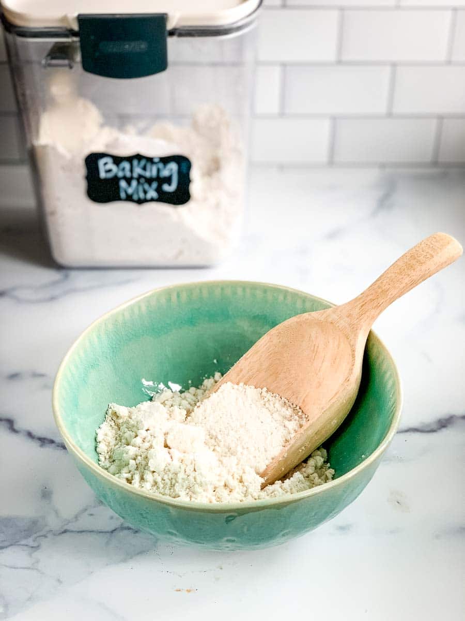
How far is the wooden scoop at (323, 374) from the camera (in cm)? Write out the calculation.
Endpoints: (453, 238), (262, 485)
Real size ≈ 24.9 cm
Size in the image = sqrt((453 - 262)^2 + (485 - 238)^2) = 312 px
Focal length ≈ 720 px
Depth = focal length * real size / size in the image = 720 * 24.9 / 312 = 57.5 cm
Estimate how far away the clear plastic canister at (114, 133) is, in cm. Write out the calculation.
Endpoints: (131, 0), (131, 267)
Real size ≈ 27.5 cm
Size in the image = 267 - 0 = 267 px
Depth = focal length * real size / size in the image = 720 * 27.5 / 267 = 74.2 cm
